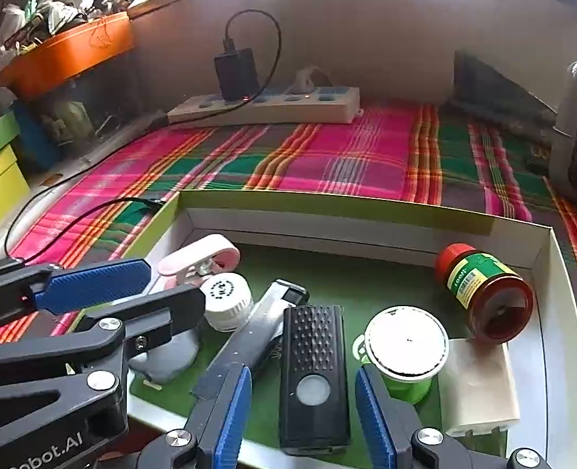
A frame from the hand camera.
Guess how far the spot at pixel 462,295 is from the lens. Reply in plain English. The spot at pixel 462,295 lies at roughly 4.8 in from the camera.
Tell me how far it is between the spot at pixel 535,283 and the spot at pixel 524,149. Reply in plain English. distance from the spot at pixel 535,283 to the spot at pixel 524,149 is roughly 8.8 in
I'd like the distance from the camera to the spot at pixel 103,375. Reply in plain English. The distance between the lens and the spot at pixel 103,375 is 2.7 in.
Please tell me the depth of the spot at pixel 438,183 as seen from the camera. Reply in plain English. The distance between the lens and the spot at pixel 438,183 is 9.9 in.
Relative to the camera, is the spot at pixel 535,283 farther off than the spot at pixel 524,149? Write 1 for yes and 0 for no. 0
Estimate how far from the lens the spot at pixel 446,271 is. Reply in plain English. As far as I can tell, the spot at pixel 446,271 is 5.7 in from the camera.
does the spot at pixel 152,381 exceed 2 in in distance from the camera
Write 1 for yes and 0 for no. 1
